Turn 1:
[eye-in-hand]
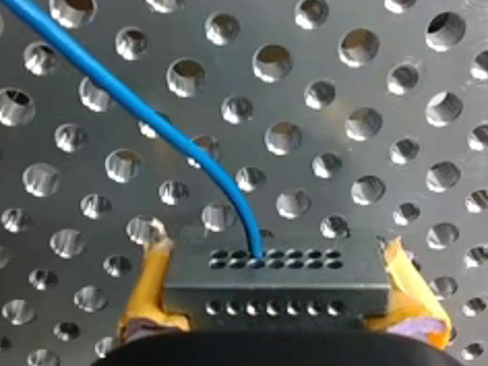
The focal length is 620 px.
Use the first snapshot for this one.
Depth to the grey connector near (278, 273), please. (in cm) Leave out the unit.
12

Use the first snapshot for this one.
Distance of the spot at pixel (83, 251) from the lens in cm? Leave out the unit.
17

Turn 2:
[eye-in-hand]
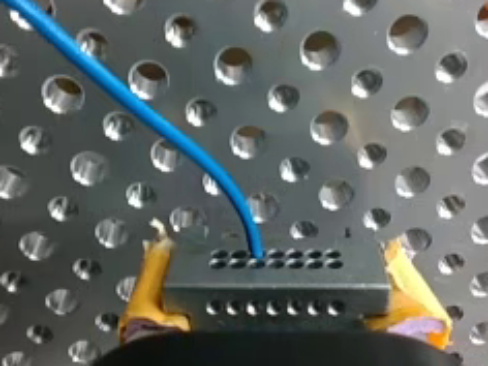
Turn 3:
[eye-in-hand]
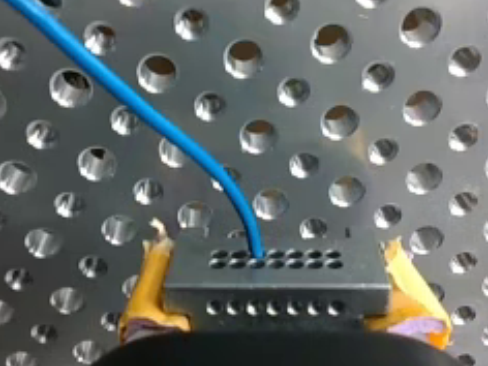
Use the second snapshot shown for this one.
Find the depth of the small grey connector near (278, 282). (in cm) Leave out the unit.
11

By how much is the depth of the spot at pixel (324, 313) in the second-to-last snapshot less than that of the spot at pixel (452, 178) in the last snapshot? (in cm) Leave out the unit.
5

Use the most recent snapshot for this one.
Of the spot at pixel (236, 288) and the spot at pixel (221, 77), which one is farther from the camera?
spot at pixel (221, 77)

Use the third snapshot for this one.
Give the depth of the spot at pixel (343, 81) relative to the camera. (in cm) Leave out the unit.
15

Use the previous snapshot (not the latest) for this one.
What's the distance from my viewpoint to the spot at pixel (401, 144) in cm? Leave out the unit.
16

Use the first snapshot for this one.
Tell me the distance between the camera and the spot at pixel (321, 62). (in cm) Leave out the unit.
14

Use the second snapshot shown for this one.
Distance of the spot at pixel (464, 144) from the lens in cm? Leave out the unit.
16

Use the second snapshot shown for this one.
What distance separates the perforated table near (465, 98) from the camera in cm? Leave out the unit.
15

